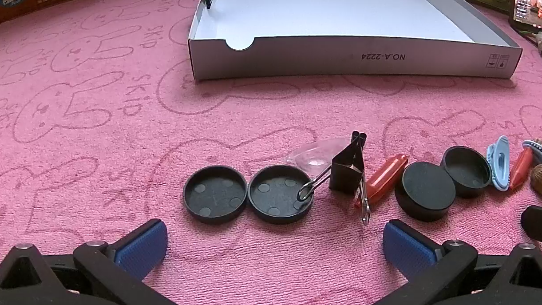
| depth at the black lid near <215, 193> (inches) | 6.8 |
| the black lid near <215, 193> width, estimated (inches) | 1.3 |
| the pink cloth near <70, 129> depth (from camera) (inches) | 8.5 |
